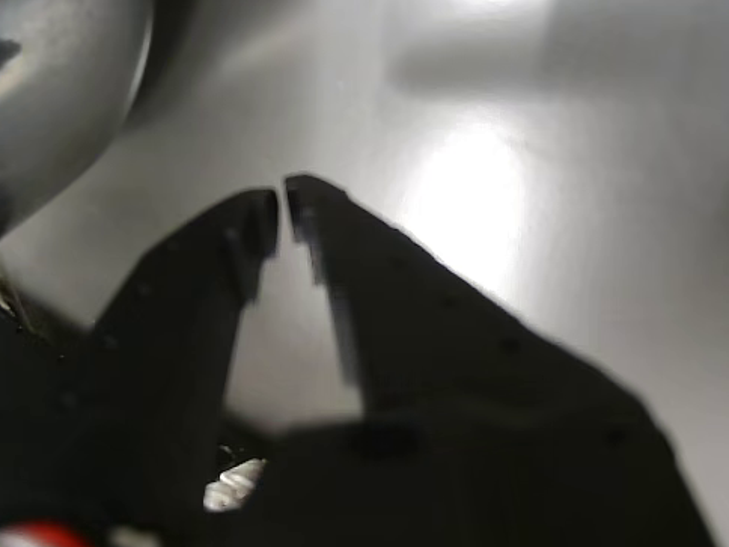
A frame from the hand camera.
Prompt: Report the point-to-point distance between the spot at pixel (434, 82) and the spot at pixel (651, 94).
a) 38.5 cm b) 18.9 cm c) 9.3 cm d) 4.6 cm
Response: d

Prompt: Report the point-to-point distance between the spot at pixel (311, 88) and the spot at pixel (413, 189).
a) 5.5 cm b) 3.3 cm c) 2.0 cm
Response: b

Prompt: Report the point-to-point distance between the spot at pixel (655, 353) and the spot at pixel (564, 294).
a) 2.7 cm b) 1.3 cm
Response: a

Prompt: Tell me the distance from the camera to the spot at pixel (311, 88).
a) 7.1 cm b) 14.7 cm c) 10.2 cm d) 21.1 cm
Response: b

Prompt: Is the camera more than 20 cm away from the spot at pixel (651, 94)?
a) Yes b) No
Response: b

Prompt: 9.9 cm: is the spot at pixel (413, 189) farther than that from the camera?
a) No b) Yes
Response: b

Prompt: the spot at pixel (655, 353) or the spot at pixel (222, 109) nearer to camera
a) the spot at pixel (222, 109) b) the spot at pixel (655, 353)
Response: b

